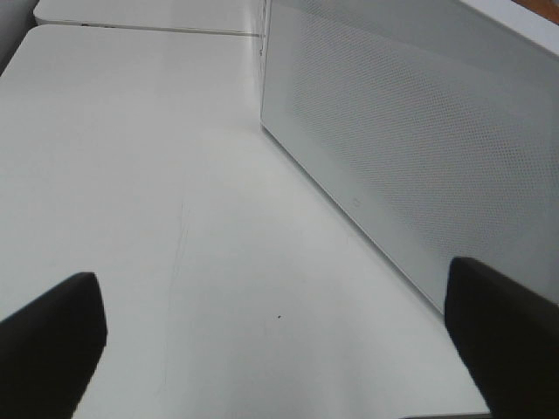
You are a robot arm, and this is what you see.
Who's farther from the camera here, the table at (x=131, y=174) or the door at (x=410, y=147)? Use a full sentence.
Looking at the table at (x=131, y=174) and the door at (x=410, y=147), the one further back is the table.
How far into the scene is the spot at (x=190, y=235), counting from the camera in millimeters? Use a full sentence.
The camera is separated from the spot at (x=190, y=235) by 394 mm.
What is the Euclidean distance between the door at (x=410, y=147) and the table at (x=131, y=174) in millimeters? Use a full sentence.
Measured in 3D, the distance from the door at (x=410, y=147) to the table at (x=131, y=174) is 276 mm.
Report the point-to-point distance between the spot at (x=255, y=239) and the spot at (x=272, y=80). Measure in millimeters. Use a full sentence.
As the crow flies, the spot at (x=255, y=239) to the spot at (x=272, y=80) is 168 mm.
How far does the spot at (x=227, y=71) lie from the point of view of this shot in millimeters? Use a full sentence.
Looking through the camera, the spot at (x=227, y=71) is about 576 mm away.
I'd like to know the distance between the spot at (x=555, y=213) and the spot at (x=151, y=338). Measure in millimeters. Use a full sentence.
The Euclidean distance from the spot at (x=555, y=213) to the spot at (x=151, y=338) measures 284 mm.
